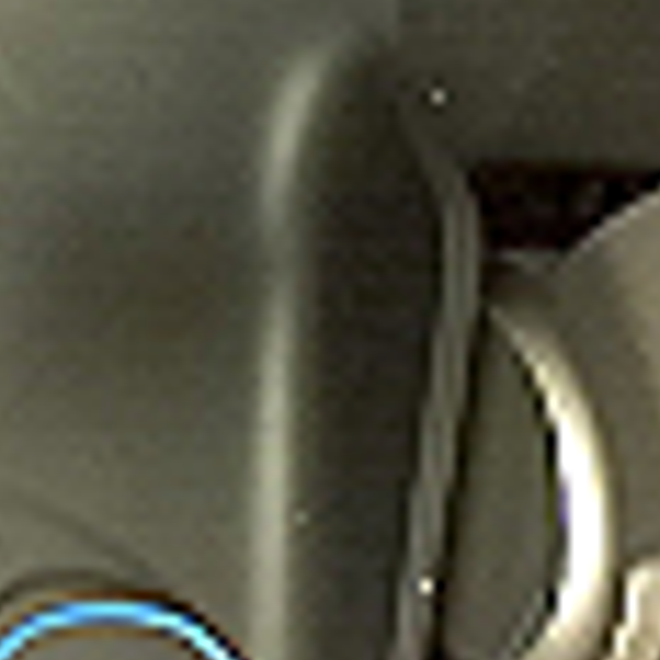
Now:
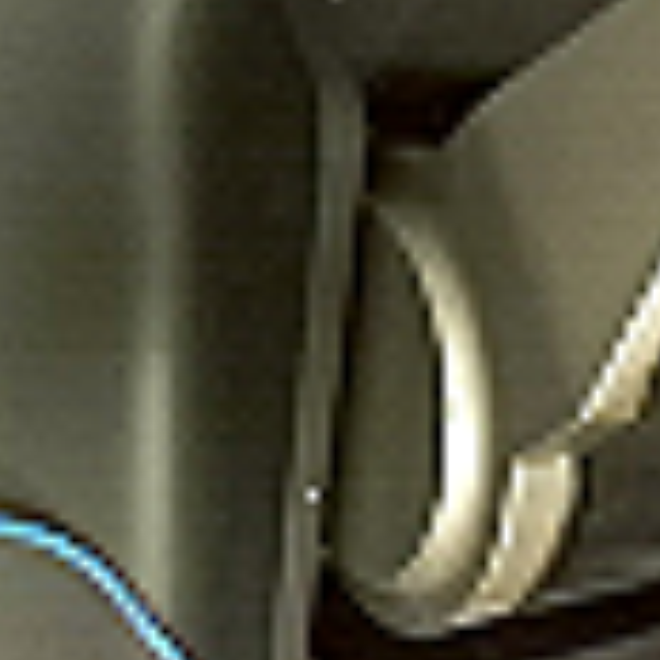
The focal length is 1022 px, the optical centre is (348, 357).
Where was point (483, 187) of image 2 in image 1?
[601, 301]
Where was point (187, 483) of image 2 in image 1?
[303, 566]
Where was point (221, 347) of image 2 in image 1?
[339, 437]
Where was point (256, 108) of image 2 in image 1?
[376, 215]
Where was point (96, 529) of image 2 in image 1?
[214, 609]
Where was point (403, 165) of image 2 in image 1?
[515, 268]
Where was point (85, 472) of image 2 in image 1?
[208, 557]
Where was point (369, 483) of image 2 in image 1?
[480, 575]
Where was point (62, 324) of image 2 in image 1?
[189, 418]
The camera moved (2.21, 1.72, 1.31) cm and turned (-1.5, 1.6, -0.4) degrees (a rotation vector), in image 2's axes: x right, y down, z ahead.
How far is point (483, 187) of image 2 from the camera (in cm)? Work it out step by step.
Match in image 1: (601, 301)
Lens distortion: small
Without the rotation = (601, 301) rotated by (1.5, -1.6, 0.4) degrees = (572, 276)
Shift in x = 572 - 483 = 89 px
Pixels from centre = 572 - 348 = 224 px
Depth = (focal length * move right - pixels from centre * move ahead) / shift = (1022 * 2.21 - 224 * 1.31) / 89 = (2258.62 - 293.44) / 89 = 1965.18 / 89 = 22.1 cm
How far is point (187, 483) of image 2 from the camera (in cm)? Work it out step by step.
Match in image 1: (303, 566)
Lens distortion: small
Without the rotation = (303, 566) rotated by (1.5, -1.6, 0.4) degrees = (273, 538)
Shift in x = 273 - 187 = 86 px
Pixels from centre = 273 - 348 = -75 px
Depth = (focal length * move right - pixels from centre * move ahead) / shift = (1022 * 2.21 - (-75) * 1.31) / 86 = (2258.62 - (-98.25)) / 86 = 2356.87 / 86 = 27.4 cm
